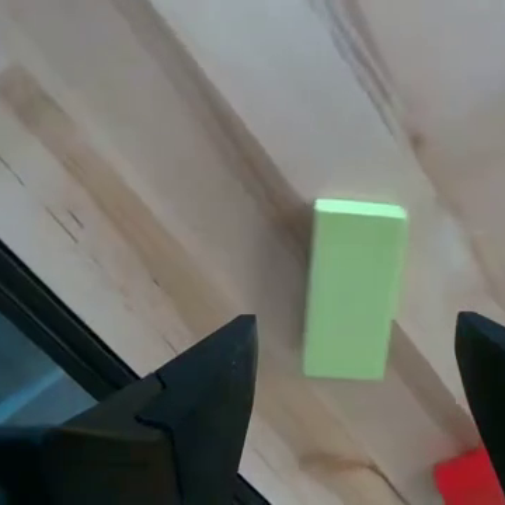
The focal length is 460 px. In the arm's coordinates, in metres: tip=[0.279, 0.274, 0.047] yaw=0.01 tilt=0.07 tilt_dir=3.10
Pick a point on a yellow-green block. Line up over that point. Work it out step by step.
Yellow-green block: at (351, 286)
Where the gripper would land: (360, 264)
Offset right in the picture ≈ -0.003 m
Offset up in the picture ≈ -0.008 m
Picture right, in the arm's axes = (cos(yaw), sin(yaw)) = (cos(0.01), sin(0.01)) = (1.000, 0.010)
Picture up, in the arm's axes = (-sin(yaw), cos(yaw)) = (-0.010, 1.000)
Move = offset right × picture right + offset up × picture up = -0.003 × (1.000, 0.010) + (-0.008) × (-0.010, 1.000) = (-0.003, -0.008) m
Goal = tip + move = (0.279, 0.274) + (-0.003, -0.008) = (0.276, 0.266) m
Length of the move = √((-0.003)² + (-0.008)²) = 0.009 m
Lined up before moving (within 0.02 m)? 0.009 < 0.02, so yes
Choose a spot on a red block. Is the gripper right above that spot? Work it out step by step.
Red block: at (465, 476)
Where the gripper would land: (360, 264)
Offset right in the picture ≈ 0.047 m
Offset up in the picture ≈ -0.096 m
Picture right, in the arm's axes = (cos(yaw), sin(yaw)) = (cos(0.01), sin(0.01)) = (1.000, 0.010)
Picture up, in the arm's axes = (-sin(yaw), cos(yaw)) = (-0.010, 1.000)
Move = offset right × picture right + offset up × picture up = 0.047 × (1.000, 0.010) + (-0.096) × (-0.010, 1.000) = (0.048, -0.096) m
Goal = tip + move = (0.279, 0.274) + (0.048, -0.096) = (0.327, 0.178) m
Length of the move = √(0.048² + (-0.096)²) = 0.107 m
Lined up (within 0.02 m)? 0.107 ≥ 0.02, so no
